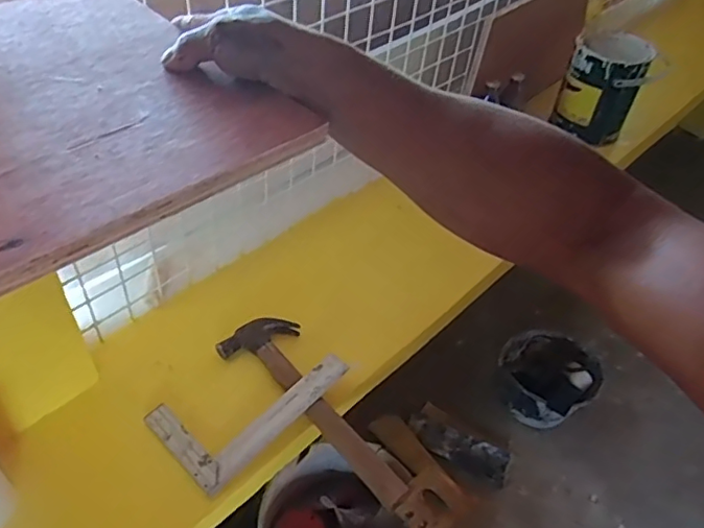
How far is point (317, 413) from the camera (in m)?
0.82
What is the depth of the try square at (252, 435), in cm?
83.2
